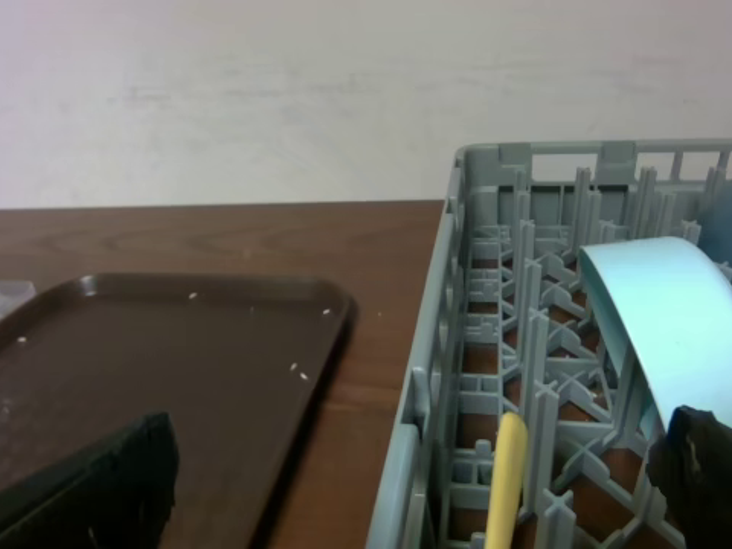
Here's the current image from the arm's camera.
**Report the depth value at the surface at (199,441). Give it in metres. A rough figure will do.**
Roughly 0.32 metres.

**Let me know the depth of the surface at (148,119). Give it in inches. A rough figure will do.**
Roughly 24 inches.

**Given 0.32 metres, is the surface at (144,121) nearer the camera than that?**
No.

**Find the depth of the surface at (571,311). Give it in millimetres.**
Roughly 372 millimetres.

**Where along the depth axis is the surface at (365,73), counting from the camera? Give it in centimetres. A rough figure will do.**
Roughly 54 centimetres.

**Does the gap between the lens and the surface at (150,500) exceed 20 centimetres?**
No.

